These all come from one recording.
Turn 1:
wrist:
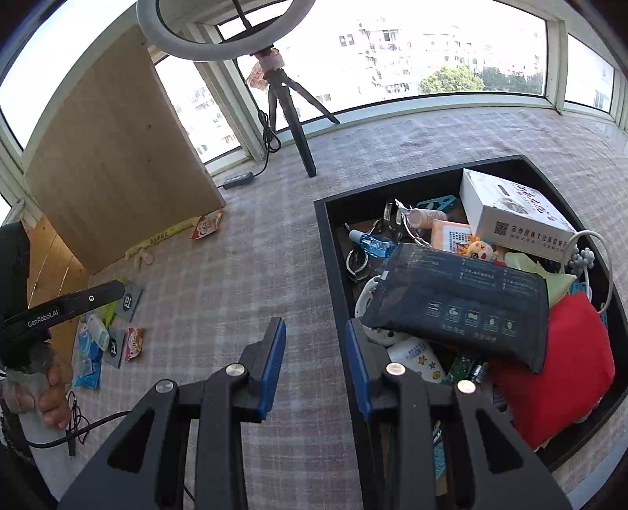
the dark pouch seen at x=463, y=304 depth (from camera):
0.144m.
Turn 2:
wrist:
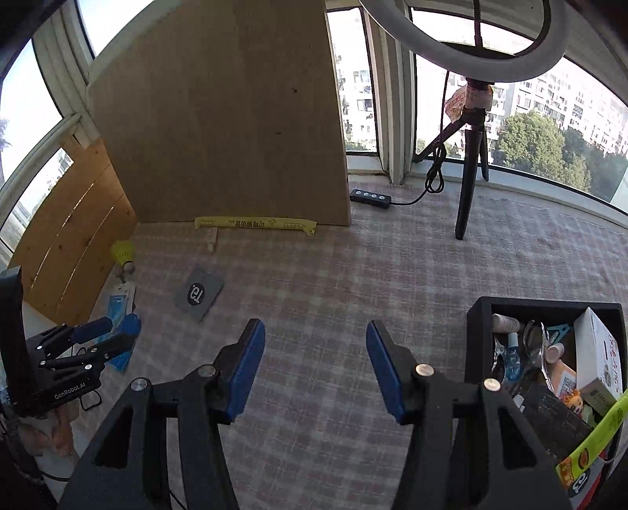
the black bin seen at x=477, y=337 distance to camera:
0.205m.
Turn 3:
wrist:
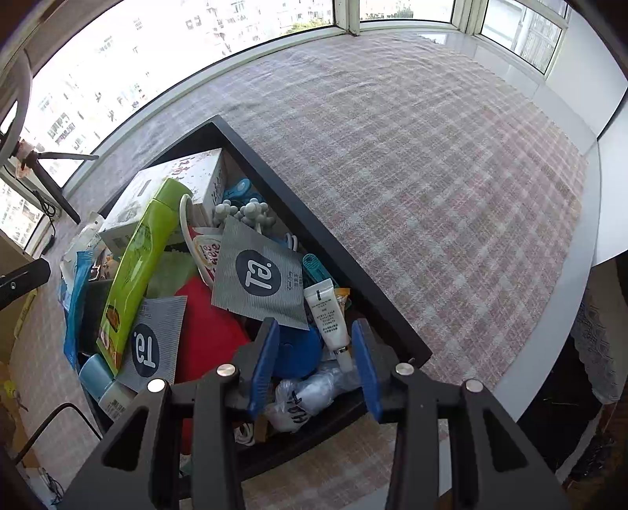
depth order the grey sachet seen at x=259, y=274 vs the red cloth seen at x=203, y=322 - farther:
The grey sachet.
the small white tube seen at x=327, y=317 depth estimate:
0.169m.
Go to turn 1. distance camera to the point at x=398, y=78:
0.387m.
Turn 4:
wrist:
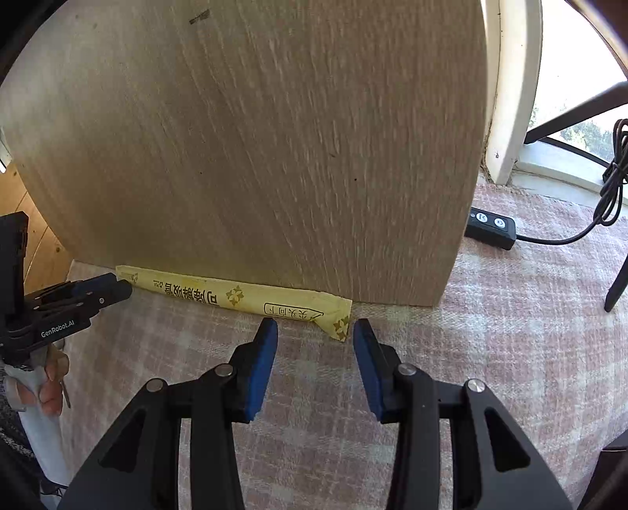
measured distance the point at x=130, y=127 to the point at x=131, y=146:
0.011m.
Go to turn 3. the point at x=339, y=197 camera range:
0.246m.
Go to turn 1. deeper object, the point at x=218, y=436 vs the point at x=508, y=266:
The point at x=508, y=266.
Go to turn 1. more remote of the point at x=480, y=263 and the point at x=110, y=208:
The point at x=110, y=208.
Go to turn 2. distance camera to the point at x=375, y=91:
0.303m.
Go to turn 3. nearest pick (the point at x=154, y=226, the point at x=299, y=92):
The point at x=154, y=226.
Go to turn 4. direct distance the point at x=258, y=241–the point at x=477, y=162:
0.100m.
